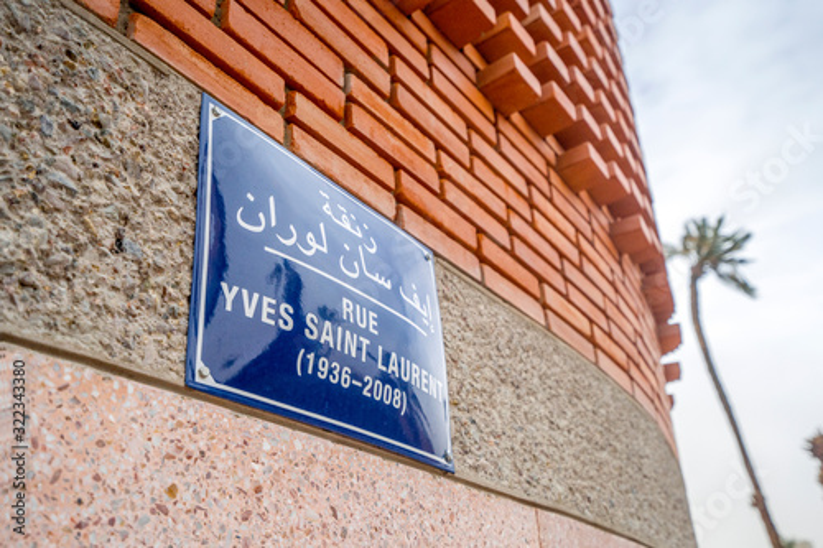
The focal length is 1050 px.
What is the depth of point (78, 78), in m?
0.94
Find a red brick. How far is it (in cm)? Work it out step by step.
Position in the image: (204, 74)
Edge pixels: (129, 18), (282, 132)
Span in pixels = √((282 − 129)² + (132 − 18)²) = 191 px
Actual span ≈ 19.3 cm
Distance from the camera = focal length × actual span / span in pixels = 1050 × 19.3 / 191 = 106.1 cm
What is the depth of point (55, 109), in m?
0.92
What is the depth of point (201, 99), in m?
1.05
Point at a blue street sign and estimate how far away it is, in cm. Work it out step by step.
Position in the image: (311, 300)
Edge pixels: (203, 99), (450, 471)
Span in pixels = √((450 − 203)² + (471 − 99)²) = 447 px
Actual span ≈ 44.8 cm
Distance from the camera = focal length × actual span / span in pixels = 1050 × 44.8 / 447 = 105.2 cm
